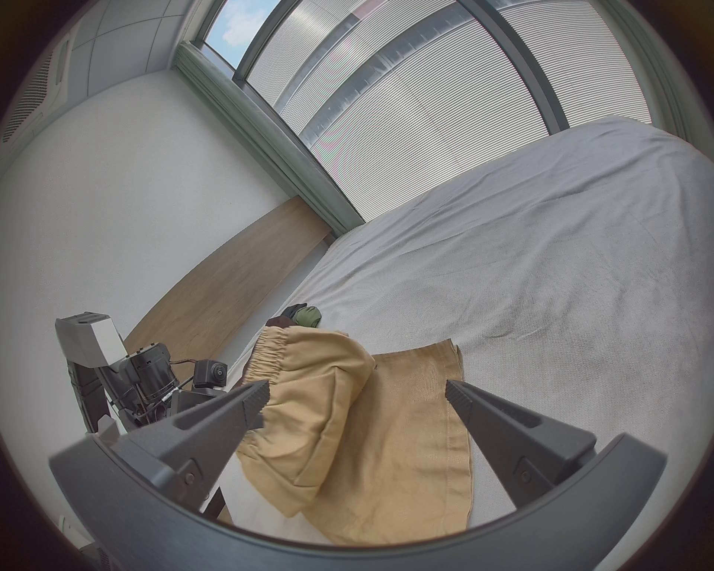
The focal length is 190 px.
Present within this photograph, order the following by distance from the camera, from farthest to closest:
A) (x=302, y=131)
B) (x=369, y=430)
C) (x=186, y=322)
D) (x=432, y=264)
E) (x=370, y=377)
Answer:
(x=302, y=131) > (x=186, y=322) > (x=432, y=264) > (x=370, y=377) > (x=369, y=430)

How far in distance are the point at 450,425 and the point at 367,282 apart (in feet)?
1.464

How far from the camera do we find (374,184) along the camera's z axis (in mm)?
1231

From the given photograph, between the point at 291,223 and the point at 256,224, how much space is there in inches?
10.14

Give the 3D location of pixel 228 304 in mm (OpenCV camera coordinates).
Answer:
(-669, 99, 891)

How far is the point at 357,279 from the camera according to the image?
0.635 metres

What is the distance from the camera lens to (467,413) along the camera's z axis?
0.070 meters

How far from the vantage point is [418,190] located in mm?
1139

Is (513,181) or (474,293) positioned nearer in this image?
(474,293)

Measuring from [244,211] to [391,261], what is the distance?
110.0 centimetres

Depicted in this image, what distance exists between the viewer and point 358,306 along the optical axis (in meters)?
0.507

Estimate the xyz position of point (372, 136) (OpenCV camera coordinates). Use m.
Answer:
(0.103, -0.927, 1.013)

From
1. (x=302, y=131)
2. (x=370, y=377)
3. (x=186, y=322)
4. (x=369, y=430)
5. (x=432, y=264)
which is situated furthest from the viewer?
(x=302, y=131)

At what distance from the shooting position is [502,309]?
0.735ft

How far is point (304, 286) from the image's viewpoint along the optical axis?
40.00 inches

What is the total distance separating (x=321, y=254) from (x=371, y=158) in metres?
0.765

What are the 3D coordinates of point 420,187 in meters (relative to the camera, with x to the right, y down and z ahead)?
(0.412, -0.628, 1.122)

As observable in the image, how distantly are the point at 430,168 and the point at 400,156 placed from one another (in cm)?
20.0

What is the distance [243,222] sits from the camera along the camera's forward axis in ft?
3.631

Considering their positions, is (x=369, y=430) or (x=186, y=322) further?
(x=186, y=322)

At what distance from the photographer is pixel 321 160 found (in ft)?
4.109

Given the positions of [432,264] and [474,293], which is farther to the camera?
[432,264]

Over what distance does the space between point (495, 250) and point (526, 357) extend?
0.225 m
